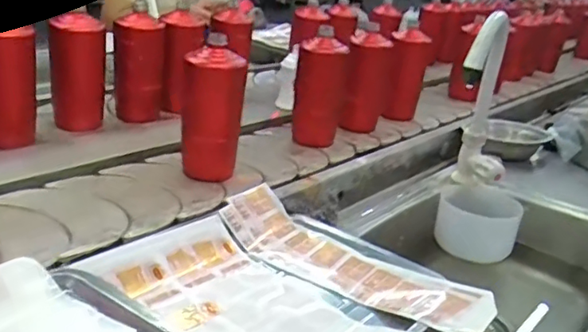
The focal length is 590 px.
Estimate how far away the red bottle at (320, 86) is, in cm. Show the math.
Endpoints: (328, 25), (310, 147)
True size: about 21.2 cm
Size in the image = sqrt((328 - 310)^2 + (147 - 25)^2) = 123 px
Distance = focal length * true size / size in the image = 590 * 21.2 / 123 = 101.7 cm
